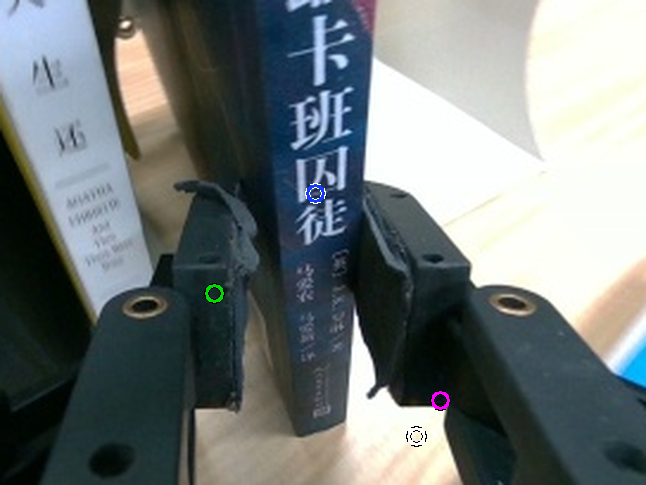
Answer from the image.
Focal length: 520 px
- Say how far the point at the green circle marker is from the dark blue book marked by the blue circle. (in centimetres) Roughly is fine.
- about 2 cm
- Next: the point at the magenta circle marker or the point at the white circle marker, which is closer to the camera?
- the point at the magenta circle marker
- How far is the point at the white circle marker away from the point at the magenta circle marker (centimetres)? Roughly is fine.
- about 7 cm
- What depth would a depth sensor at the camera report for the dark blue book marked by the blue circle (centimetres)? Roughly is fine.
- about 8 cm
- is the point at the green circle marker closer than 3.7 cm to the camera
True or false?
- false
